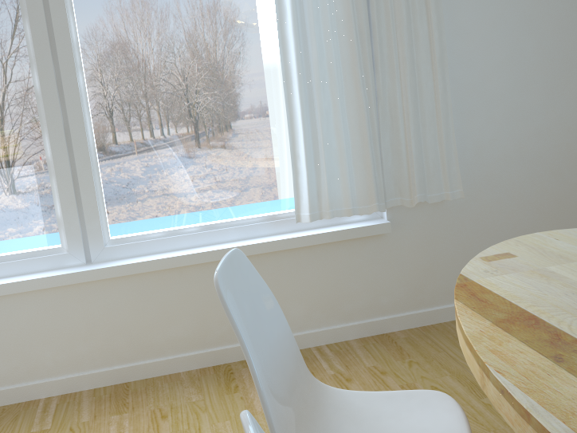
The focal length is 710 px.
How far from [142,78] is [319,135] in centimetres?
81

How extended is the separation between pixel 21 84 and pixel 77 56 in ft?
0.86

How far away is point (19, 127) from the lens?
296 cm

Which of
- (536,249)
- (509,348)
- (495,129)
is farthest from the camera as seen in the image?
(495,129)

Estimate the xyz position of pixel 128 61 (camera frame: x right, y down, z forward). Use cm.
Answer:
(-69, -67, 301)

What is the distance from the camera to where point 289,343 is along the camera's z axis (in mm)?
1733

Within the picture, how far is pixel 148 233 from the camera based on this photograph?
3.15 m

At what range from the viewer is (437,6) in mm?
3099

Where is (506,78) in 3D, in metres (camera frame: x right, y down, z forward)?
(1.02, -0.65, 3.30)

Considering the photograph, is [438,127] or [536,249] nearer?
[536,249]

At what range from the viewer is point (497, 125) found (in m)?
3.34

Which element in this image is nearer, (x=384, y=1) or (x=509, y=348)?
(x=509, y=348)

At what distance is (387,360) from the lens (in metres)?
3.09

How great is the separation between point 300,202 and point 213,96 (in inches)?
24.0

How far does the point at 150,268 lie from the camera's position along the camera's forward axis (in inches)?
120

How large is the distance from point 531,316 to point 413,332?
1.93 meters

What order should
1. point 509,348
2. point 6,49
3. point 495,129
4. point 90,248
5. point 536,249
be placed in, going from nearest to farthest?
point 509,348 → point 536,249 → point 6,49 → point 90,248 → point 495,129

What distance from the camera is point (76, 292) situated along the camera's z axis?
3043 mm

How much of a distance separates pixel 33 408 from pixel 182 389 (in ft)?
2.08

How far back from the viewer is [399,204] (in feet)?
10.5

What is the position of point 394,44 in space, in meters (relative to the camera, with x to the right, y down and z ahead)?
(0.46, -0.75, 3.07)

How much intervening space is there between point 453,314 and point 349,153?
3.26ft

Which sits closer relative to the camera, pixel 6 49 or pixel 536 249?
pixel 536 249
